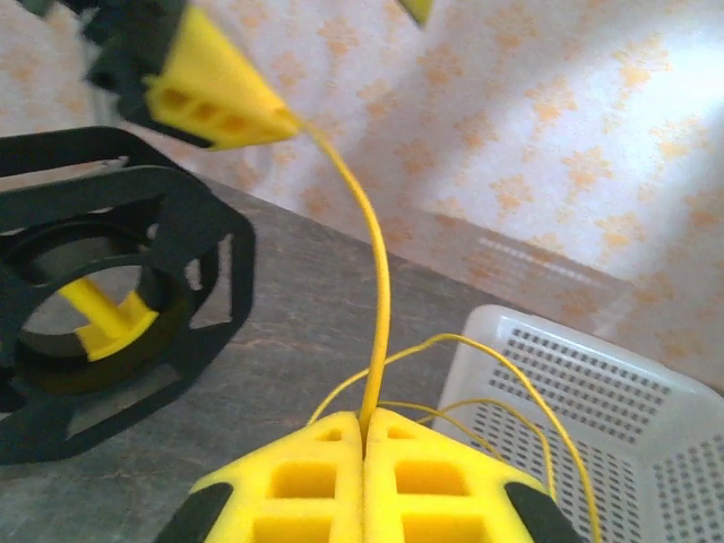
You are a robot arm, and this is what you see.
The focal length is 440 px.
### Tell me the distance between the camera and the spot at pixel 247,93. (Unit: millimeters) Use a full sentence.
The spot at pixel 247,93 appears at a camera distance of 162 millimeters.

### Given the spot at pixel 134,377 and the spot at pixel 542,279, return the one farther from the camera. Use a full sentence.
From the camera's viewpoint, the farther of the spot at pixel 134,377 and the spot at pixel 542,279 is the spot at pixel 542,279.

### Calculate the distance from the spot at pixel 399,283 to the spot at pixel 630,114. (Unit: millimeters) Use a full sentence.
From the spot at pixel 399,283 to the spot at pixel 630,114 it is 355 millimeters.

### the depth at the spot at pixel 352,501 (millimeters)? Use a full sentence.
Along the camera's viewing axis, the spot at pixel 352,501 is 60 millimeters out.

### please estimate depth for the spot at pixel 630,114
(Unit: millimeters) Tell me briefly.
The depth of the spot at pixel 630,114 is 496 millimeters.

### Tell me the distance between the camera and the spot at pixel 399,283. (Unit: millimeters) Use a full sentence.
Along the camera's viewing axis, the spot at pixel 399,283 is 655 millimeters out.

